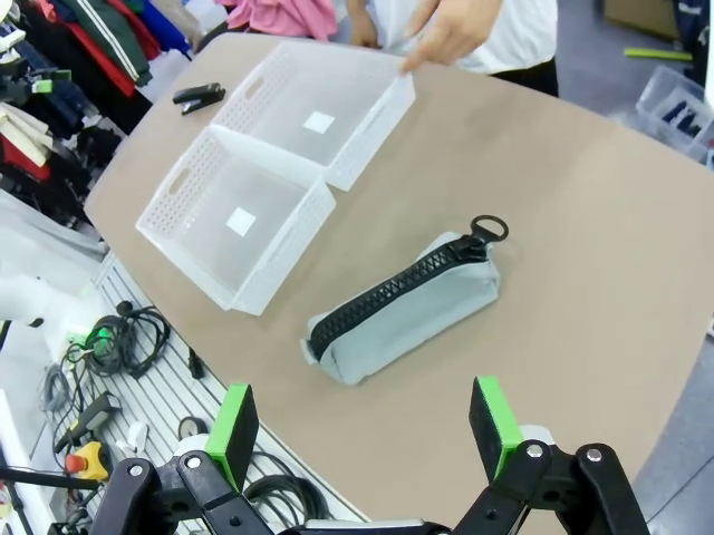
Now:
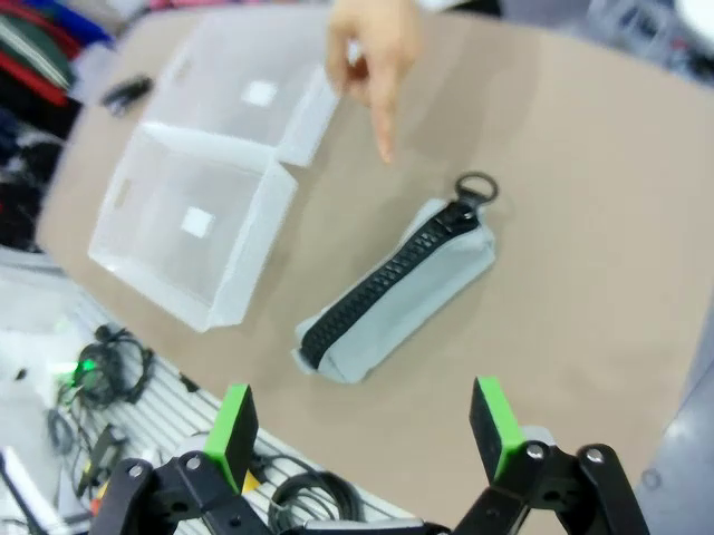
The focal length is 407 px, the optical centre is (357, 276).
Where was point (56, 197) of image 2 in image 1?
[112, 175]
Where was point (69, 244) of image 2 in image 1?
[115, 218]
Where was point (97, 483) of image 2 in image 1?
[79, 443]
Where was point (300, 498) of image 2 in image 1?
[271, 498]
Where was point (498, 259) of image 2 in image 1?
[500, 297]
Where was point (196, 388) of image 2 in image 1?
[202, 375]
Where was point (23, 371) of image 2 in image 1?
[40, 320]
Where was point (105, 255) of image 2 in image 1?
[151, 232]
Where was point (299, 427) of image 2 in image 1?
[289, 417]
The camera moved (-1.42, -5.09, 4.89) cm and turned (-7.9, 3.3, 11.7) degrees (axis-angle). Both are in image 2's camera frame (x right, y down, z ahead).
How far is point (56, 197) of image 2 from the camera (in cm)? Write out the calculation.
Match in image 1: (112, 175)
Lens distortion: too large to triangulate
Estimated depth ≈ 73.6 cm
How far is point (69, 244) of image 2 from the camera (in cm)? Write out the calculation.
Match in image 1: (115, 218)
Lens distortion: too large to triangulate
Estimated depth ≈ 68.0 cm
